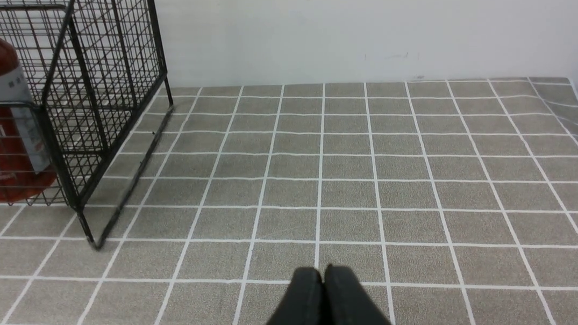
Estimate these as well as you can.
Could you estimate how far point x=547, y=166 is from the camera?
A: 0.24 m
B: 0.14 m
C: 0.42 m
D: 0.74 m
C

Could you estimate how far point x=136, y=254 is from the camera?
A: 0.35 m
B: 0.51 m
A

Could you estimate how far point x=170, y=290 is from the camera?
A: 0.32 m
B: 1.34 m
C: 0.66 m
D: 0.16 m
A

